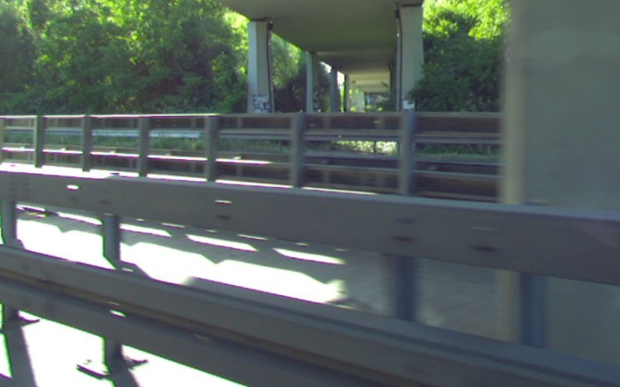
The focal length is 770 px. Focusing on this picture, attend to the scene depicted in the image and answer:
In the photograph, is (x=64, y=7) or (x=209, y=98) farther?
(x=64, y=7)

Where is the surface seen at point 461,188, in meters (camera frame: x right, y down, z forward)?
(1.22, -0.04, 6.19)

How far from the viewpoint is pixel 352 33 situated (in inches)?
1776

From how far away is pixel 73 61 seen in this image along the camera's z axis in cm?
4199

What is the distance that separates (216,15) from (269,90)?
16493 mm

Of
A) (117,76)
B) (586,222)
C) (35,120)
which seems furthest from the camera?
(117,76)

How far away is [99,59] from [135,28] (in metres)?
4.68

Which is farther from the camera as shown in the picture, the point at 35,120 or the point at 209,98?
the point at 209,98

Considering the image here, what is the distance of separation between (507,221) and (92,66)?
118 ft

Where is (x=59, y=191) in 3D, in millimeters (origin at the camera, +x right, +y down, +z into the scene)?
(-3893, -55, 12508)

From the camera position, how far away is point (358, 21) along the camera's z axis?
38086mm

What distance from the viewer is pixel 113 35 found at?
139 ft

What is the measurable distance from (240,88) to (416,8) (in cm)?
914

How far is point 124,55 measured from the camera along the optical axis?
38903 millimetres

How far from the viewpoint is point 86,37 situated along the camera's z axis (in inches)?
1597

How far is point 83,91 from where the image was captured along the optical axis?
4211 cm

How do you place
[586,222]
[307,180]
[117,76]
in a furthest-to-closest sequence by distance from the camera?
[117,76]
[586,222]
[307,180]

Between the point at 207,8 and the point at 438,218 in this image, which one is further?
the point at 207,8

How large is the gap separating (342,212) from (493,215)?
1780 mm

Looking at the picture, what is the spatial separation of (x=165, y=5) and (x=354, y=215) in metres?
40.0

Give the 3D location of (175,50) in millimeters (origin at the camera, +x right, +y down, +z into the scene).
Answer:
(-6864, -7077, 39413)

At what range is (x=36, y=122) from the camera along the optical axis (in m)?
10.9

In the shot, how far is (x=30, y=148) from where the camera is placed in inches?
481
